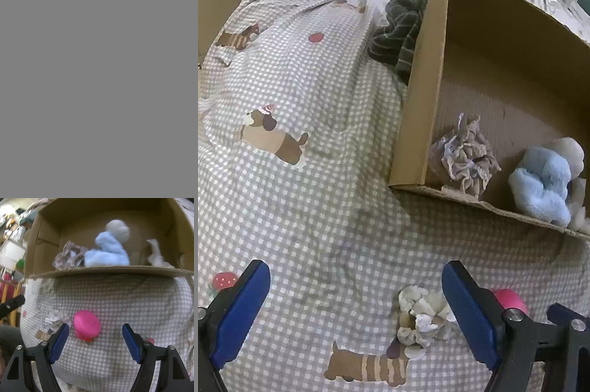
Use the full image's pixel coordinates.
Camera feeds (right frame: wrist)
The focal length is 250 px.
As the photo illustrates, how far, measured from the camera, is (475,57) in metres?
0.247

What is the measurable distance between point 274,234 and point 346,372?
122mm

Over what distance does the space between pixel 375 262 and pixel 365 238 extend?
0.065ft

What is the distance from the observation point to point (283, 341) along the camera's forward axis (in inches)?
5.83

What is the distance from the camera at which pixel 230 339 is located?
6.0 cm

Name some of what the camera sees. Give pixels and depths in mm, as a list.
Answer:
- bed (294,177): 196 mm
- cardboard box (514,50): 220 mm
- dark striped cloth (399,32): 243 mm
- whitish frilly scrunchie (419,317): 165 mm
- crumpled patterned scrunchie (465,157): 199 mm

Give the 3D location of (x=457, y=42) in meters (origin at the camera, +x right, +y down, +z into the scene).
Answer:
(0.077, -0.169, 0.237)

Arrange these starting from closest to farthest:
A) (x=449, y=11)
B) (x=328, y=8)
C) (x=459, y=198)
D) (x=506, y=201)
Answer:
(x=459, y=198) < (x=449, y=11) < (x=506, y=201) < (x=328, y=8)

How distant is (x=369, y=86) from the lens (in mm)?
248

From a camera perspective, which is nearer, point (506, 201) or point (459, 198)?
point (459, 198)

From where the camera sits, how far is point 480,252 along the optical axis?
210 mm

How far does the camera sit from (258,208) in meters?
0.181

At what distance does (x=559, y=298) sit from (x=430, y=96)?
0.823 feet

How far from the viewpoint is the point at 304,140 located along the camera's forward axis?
0.213 m

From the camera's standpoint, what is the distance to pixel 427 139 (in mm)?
131

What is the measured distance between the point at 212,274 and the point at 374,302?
12.8cm

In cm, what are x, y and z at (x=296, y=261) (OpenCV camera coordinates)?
(-7.3, 5.1, 17.7)

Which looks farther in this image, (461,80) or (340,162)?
(461,80)
